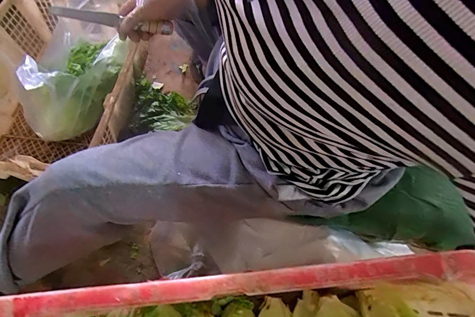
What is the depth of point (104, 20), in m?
0.49
